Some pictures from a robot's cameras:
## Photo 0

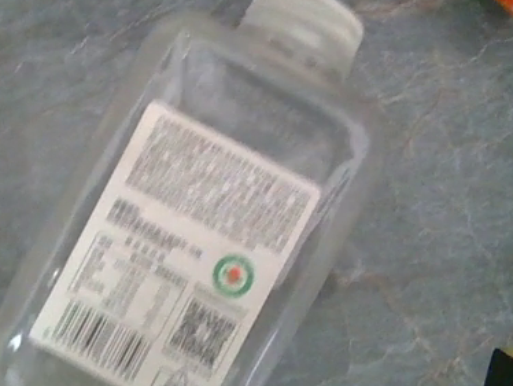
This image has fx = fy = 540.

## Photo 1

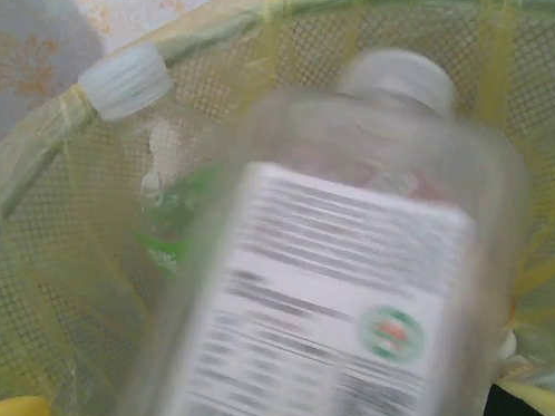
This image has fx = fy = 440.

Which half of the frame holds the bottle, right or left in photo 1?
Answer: right
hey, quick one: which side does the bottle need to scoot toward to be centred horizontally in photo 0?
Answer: right
